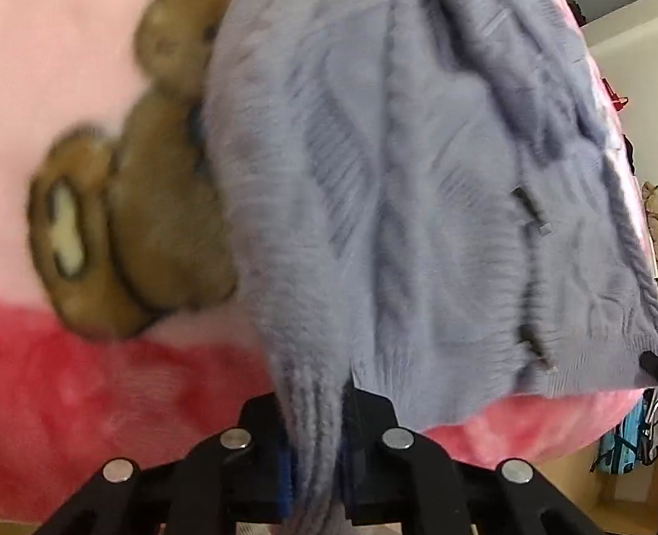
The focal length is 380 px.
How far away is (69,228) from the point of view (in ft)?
0.402

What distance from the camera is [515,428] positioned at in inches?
9.71

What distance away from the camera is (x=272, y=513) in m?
0.062

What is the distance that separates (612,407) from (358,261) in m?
0.456

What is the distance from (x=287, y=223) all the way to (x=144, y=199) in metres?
0.074

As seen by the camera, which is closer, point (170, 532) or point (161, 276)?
point (170, 532)

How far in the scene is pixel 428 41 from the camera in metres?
0.220

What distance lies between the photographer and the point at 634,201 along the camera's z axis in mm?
551

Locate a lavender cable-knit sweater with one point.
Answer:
(391, 158)

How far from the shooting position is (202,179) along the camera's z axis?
0.152 m

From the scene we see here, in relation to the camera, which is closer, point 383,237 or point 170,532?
point 170,532

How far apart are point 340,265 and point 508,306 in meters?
0.128

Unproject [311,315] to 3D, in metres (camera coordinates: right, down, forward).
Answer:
(-0.004, 0.012, 0.096)

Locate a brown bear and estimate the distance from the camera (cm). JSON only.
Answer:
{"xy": [129, 208], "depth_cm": 13.5}

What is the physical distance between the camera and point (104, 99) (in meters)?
0.131

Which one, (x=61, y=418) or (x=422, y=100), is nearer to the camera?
(x=61, y=418)

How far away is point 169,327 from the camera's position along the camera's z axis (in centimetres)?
13.9

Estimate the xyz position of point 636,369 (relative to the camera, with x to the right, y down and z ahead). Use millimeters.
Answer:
(346, 112, 307)

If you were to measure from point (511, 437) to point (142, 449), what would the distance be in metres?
0.253
